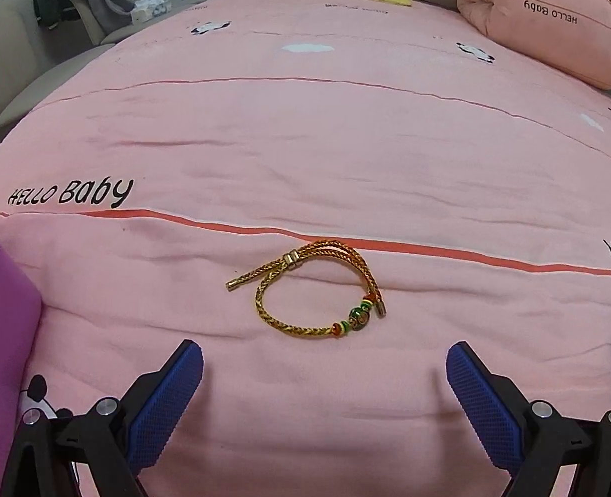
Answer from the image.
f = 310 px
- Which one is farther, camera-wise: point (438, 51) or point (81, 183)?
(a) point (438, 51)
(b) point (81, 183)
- a
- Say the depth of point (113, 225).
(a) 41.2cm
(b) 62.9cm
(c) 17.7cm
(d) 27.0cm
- c
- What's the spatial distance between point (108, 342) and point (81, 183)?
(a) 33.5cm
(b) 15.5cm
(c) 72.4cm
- b
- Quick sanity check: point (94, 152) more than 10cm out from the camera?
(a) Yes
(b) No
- a
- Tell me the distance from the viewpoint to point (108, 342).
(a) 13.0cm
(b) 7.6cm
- a
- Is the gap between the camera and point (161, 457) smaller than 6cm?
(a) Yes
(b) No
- b
